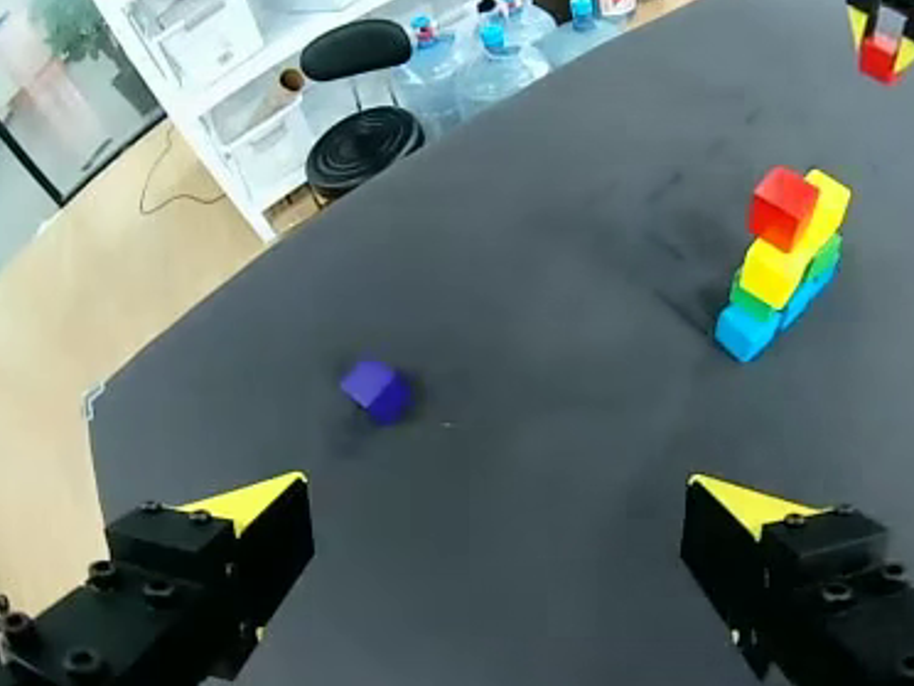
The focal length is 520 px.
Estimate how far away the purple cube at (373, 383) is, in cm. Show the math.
Real span ≈ 4.7 cm
Endpoints: (356, 366), (404, 415)
Apparent span = √((404 - 356)² + (415 - 366)²) = 69 px
Depth = focal length · real span / apparent span = 520 · 4.7 / 69 = 35.4 cm
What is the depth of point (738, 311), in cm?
30.2
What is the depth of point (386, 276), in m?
0.422
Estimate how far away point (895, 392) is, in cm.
27.1
